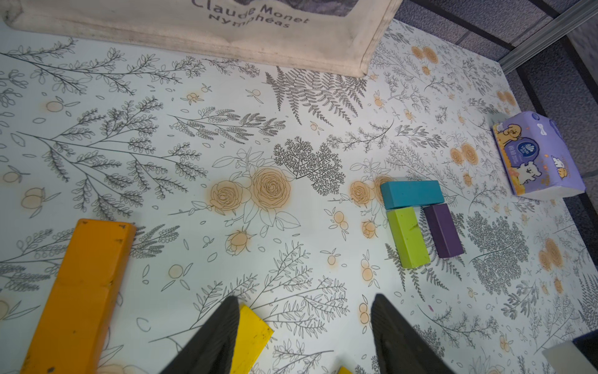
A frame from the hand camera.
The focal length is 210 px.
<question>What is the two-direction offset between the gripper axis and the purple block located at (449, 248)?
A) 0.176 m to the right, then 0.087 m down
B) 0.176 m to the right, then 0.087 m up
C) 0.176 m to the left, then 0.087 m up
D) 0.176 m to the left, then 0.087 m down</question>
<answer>A) 0.176 m to the right, then 0.087 m down</answer>
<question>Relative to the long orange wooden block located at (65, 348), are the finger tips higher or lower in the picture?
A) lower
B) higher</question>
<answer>B) higher</answer>
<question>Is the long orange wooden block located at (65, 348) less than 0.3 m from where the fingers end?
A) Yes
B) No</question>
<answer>A) Yes</answer>
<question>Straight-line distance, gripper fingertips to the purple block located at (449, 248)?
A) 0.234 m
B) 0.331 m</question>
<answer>A) 0.234 m</answer>
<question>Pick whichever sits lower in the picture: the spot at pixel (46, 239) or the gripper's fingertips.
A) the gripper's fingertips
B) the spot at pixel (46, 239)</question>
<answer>A) the gripper's fingertips</answer>
